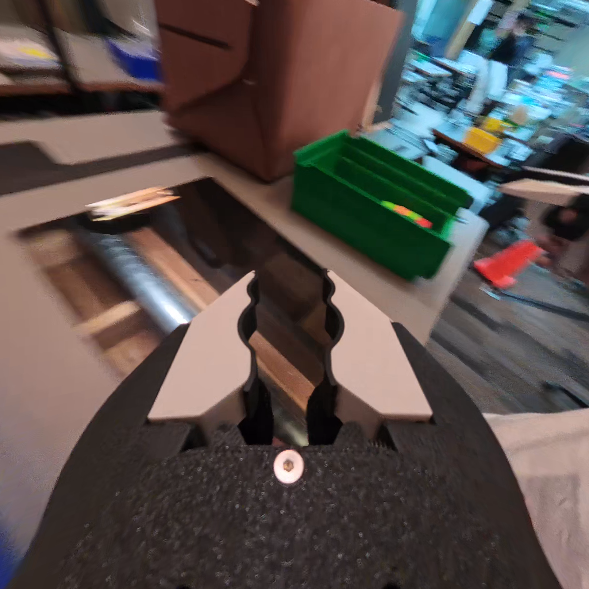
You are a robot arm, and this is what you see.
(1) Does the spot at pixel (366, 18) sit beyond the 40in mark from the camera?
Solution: No
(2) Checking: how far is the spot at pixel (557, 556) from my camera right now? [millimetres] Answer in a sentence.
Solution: The spot at pixel (557, 556) is at a depth of 158mm.
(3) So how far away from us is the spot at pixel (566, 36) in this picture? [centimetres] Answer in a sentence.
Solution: The camera sees the spot at pixel (566, 36) at a depth of 384.4cm.
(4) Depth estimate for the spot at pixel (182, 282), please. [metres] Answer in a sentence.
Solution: The spot at pixel (182, 282) sits 0.322m from the camera.
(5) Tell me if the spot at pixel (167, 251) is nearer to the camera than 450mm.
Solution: Yes
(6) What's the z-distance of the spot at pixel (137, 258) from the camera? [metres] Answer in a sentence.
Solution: The spot at pixel (137, 258) is at a depth of 0.328m.
